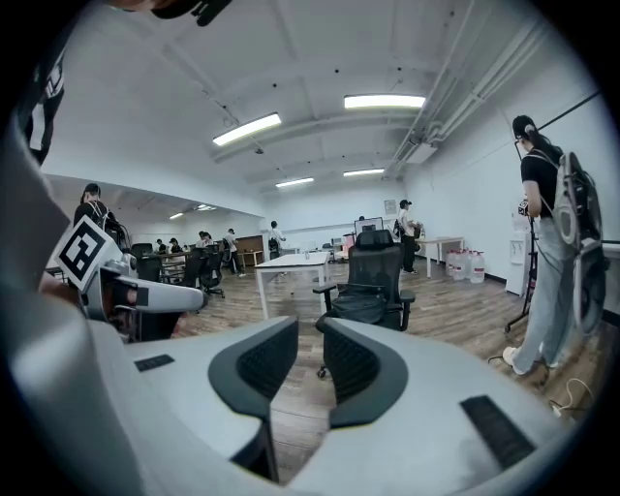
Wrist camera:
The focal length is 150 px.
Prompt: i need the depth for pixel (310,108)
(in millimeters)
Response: 2360

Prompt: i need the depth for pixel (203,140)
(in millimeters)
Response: 2606

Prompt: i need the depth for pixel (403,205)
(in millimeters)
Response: 3087

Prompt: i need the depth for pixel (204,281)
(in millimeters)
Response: 2395

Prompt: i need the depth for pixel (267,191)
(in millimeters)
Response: 5746

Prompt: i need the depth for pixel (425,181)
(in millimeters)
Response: 3482

